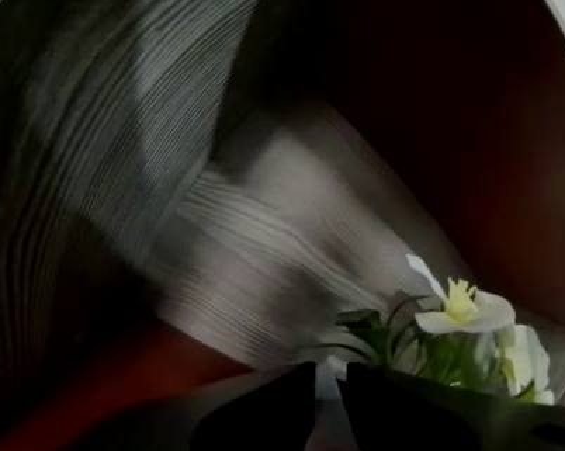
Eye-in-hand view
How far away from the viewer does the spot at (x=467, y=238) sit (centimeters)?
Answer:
Estimated at 13.2 cm.
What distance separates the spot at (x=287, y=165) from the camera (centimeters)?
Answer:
About 14.6 cm from the camera.
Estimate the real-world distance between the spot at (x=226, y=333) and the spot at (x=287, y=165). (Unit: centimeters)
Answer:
About 13.4 cm.
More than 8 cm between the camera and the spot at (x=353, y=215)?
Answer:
Yes.
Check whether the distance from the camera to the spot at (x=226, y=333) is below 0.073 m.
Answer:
No.
